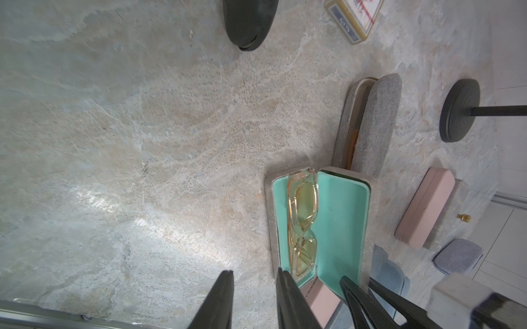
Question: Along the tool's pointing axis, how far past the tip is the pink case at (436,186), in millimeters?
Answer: 250 mm.

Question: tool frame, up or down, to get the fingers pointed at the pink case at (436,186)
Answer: Down.

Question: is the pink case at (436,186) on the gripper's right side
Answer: Yes.

